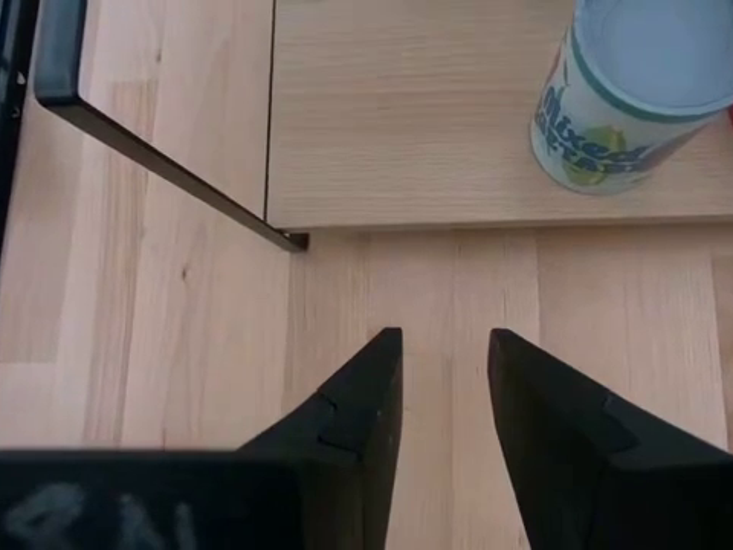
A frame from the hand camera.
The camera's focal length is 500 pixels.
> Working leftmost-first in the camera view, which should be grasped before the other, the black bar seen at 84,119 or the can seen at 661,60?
the black bar
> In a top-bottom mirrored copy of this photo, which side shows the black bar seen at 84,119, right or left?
left
